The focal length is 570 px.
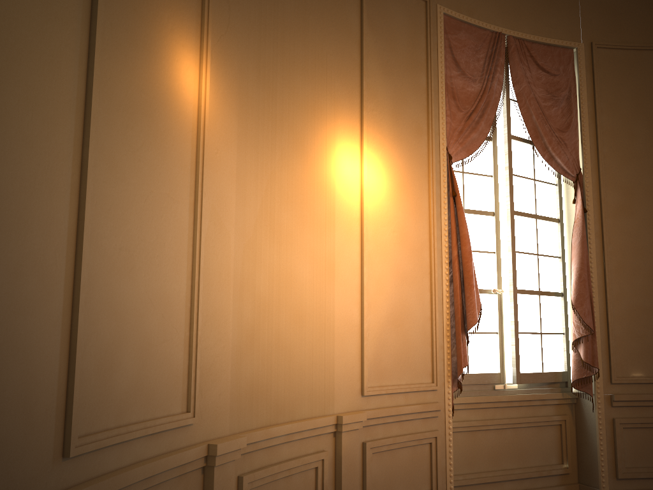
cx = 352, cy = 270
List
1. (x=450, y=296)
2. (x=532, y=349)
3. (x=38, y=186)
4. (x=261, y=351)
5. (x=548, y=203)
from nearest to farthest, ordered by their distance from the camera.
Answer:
1. (x=38, y=186)
2. (x=261, y=351)
3. (x=450, y=296)
4. (x=532, y=349)
5. (x=548, y=203)

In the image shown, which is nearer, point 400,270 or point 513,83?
point 400,270

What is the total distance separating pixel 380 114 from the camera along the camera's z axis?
3685mm

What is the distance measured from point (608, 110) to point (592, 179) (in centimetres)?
62

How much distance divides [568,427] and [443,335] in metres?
1.50

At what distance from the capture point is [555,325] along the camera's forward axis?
4588mm

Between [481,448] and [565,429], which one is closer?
[481,448]

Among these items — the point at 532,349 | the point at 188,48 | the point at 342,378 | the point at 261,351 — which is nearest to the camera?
the point at 188,48

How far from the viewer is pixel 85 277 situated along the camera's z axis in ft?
5.17

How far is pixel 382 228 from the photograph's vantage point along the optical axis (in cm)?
360

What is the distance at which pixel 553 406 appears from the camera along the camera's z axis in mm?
4514

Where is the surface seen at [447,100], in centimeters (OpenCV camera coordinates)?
(69, -125, 414)

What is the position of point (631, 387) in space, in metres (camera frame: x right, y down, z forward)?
(2.18, 0.91, 4.41)

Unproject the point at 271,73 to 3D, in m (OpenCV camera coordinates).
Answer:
(-0.41, -1.00, 2.87)

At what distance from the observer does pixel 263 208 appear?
8.96ft

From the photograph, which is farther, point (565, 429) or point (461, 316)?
point (565, 429)

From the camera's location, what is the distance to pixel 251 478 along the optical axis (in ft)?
8.17

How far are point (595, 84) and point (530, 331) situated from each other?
212 cm

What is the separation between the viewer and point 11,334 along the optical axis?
131cm

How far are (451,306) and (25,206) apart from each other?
10.2 ft

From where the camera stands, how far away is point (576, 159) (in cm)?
461

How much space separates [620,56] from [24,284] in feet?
16.2

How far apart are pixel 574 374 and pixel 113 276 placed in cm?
370
